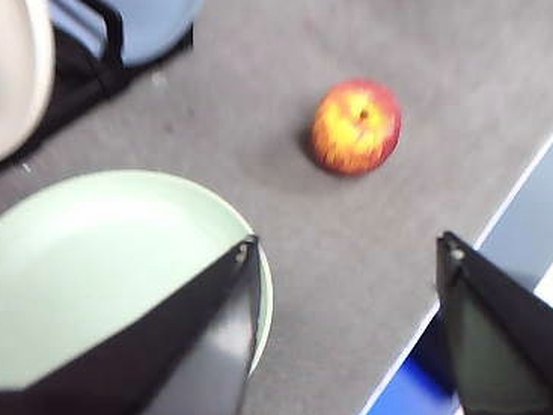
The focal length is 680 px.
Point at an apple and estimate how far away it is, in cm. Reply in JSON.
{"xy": [354, 126], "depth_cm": 51.9}
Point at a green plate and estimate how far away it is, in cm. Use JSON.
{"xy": [83, 276], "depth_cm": 46.8}
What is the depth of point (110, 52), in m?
0.55
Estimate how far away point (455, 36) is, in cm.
69.8
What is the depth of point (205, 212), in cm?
50.1
